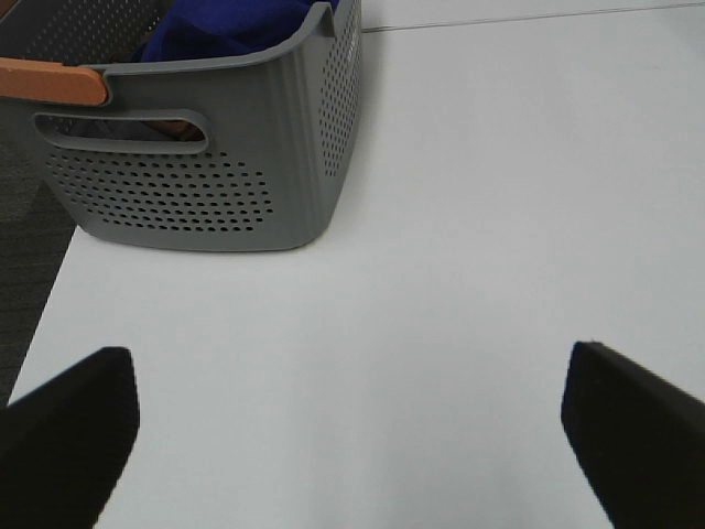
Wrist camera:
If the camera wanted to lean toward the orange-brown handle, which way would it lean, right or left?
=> left
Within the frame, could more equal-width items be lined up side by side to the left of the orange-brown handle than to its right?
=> no
